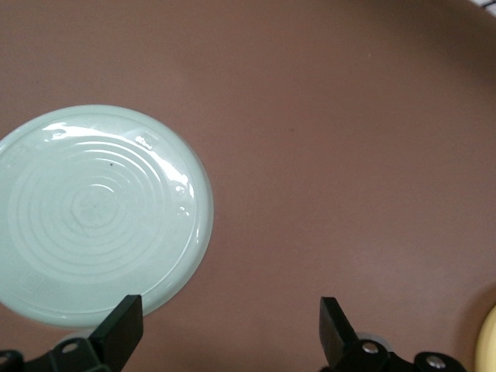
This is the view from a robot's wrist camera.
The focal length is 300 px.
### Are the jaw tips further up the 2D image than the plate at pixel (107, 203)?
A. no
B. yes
A

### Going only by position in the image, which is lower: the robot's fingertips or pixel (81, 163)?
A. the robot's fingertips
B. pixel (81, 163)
A

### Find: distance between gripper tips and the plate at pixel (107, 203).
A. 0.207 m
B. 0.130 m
B

